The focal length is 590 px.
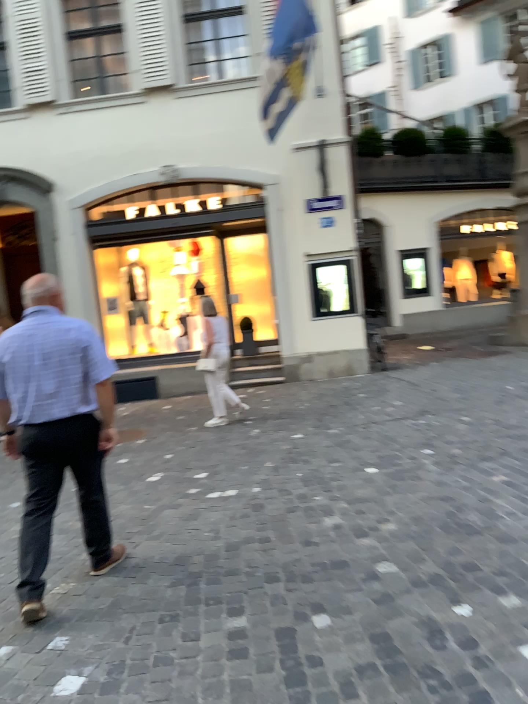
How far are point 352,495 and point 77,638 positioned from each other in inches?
77.1

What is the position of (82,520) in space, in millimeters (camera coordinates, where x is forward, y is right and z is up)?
(3217, -991, -964)

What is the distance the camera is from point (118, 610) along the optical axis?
2.80 metres

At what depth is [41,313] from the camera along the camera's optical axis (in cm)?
301

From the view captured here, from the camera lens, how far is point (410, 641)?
226 centimetres

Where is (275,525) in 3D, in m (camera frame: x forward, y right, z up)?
(3.59, 0.08, -1.11)

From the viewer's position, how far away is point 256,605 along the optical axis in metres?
2.68

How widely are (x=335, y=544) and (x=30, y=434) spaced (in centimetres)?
170

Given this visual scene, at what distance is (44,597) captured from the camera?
302 cm

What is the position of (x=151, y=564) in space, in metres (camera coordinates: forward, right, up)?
(3.28, -0.62, -1.23)

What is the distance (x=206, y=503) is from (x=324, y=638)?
6.40ft

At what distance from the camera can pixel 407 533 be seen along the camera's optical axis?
3.20 metres

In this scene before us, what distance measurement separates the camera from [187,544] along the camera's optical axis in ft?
11.4

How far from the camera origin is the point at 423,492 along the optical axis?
379cm

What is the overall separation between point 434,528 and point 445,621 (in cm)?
90

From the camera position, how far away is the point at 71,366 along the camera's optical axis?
9.66 feet
